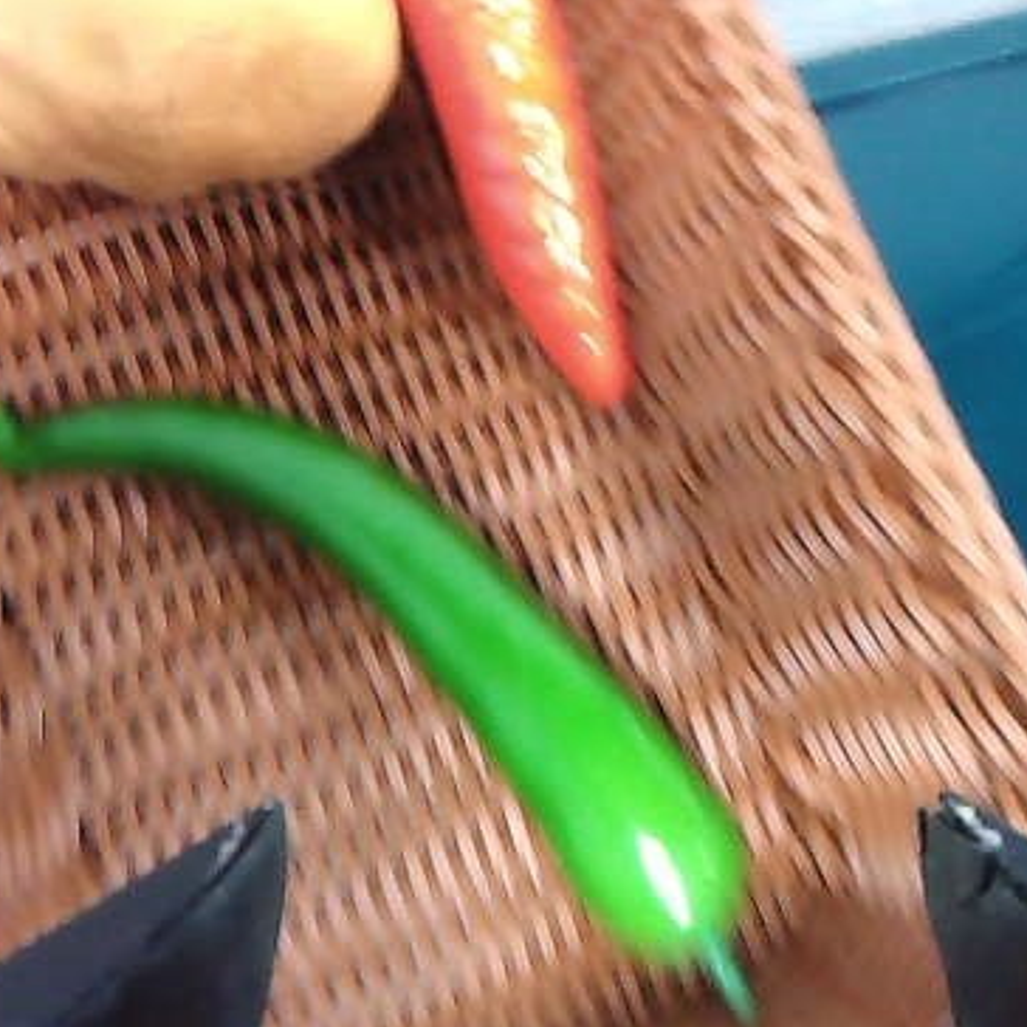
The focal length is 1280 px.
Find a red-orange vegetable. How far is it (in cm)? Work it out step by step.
Pixel: (520, 142)
Opposite edges: (453, 166), (585, 118)
Size in pixels = sqrt((585 - 453)^2 + (166 - 118)^2) = 140 px
Physical size: about 2.7 cm
Depth = focal length * physical size / size in pixels = 1280 * 2.7 / 140 = 24.7 cm
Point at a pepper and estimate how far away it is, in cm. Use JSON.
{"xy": [452, 624], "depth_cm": 22.8}
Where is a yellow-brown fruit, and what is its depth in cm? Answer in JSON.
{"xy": [125, 32], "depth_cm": 21.5}
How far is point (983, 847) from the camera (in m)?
0.117
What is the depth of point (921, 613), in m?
0.229
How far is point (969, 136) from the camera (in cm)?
30.7
